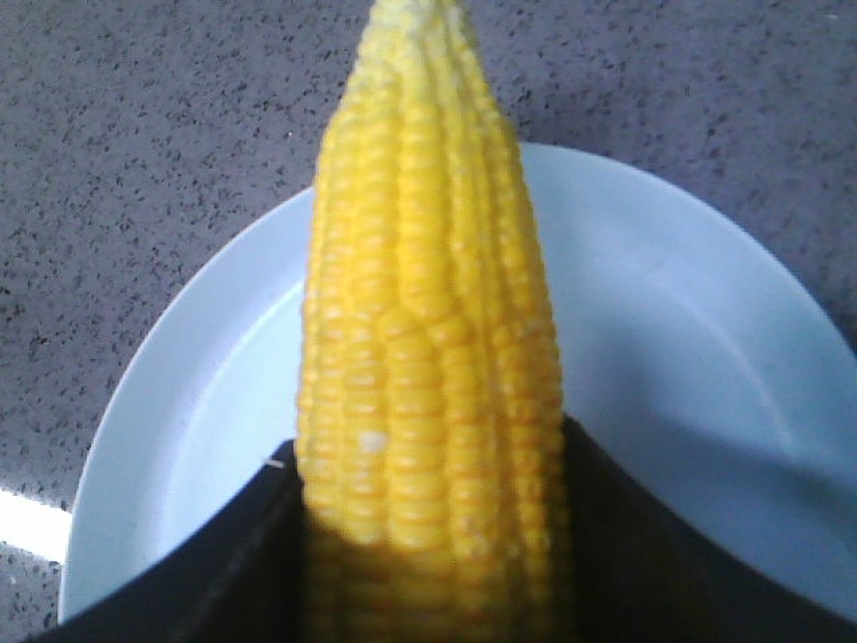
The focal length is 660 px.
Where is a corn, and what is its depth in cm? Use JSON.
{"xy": [430, 401], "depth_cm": 9.2}
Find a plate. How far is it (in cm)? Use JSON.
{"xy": [713, 378], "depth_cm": 14.0}
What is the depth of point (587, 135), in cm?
17.8
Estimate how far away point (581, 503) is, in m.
0.098
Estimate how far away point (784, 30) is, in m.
0.169
